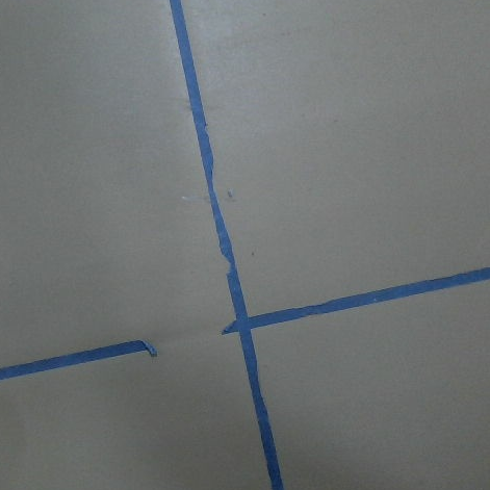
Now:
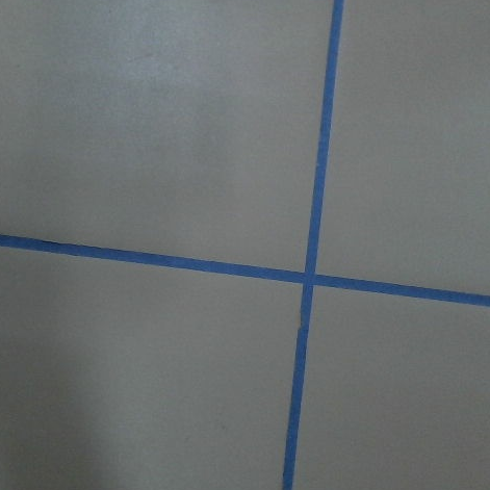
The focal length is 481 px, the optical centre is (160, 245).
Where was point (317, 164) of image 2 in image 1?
out of view
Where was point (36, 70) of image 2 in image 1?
[354, 117]
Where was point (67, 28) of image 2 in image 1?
[366, 66]
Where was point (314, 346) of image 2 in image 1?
out of view
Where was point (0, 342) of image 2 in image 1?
[430, 393]
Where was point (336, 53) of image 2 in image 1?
out of view
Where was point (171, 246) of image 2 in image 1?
out of view
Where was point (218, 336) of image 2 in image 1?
out of view
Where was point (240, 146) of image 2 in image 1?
out of view
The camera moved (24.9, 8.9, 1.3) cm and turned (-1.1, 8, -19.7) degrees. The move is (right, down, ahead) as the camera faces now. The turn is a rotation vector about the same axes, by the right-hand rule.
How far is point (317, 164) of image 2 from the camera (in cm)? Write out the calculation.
Same point in image 1: out of view, so can't triangulate
Depth ≈ 44.7 cm
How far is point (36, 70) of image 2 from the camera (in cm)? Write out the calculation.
Same point in image 1: (354, 117)
Lens distortion: small
Corrected for the turn = (354, 117) rotated by (1.1, -8, 19.7) degrees = (313, 172)
Shift in x = 313 − 36 = 277 px
Pixels from centre = 313 − 160 = 153 px
Depth = (focal length × move right − pixels from centre × move ahead) ÷ shift = (481 × 24.9 − 153 × 1.3) ÷ 277 = (11976.9 − 198.9) ÷ 277 = 11778 ÷ 277 = 42.5 cm
